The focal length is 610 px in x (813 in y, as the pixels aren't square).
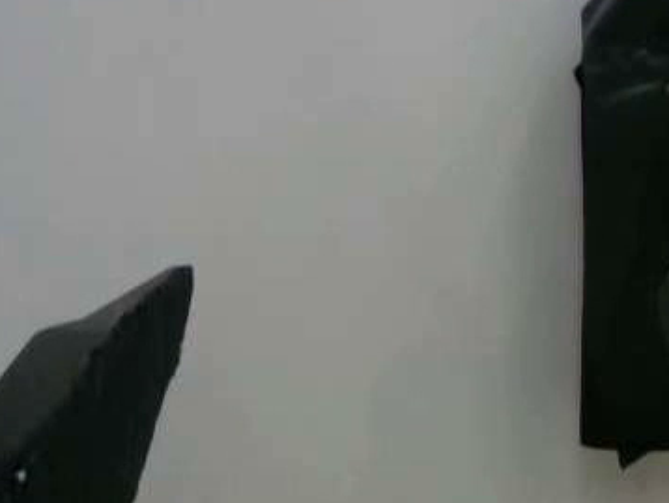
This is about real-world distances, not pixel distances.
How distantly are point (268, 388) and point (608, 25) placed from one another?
0.37 meters

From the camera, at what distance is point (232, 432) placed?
1.930 feet

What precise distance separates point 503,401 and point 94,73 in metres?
0.42

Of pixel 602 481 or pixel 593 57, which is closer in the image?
pixel 593 57

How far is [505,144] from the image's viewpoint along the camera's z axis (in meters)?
0.50

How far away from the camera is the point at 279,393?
22.61 inches

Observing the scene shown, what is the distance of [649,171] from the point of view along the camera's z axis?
0.45 m

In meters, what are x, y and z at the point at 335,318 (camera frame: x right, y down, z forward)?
(0.003, 0.046, 0.551)

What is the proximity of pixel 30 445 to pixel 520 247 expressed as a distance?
0.48 m

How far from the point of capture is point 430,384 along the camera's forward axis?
21.91 inches

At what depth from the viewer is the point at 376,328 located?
21.62 inches

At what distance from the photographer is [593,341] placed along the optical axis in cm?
47.2

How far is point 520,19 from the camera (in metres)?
0.48

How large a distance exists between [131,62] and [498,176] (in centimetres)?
31.3

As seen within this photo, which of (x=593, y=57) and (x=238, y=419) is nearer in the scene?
(x=593, y=57)

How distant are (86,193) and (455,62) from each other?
0.33 meters

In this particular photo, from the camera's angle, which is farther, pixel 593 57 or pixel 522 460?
pixel 522 460

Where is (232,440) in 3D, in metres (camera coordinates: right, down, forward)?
(-0.097, 0.138, 0.591)

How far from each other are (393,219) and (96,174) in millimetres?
260

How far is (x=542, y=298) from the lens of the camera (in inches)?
20.76

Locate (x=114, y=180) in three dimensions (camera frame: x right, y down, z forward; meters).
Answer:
(-0.189, -0.045, 0.543)
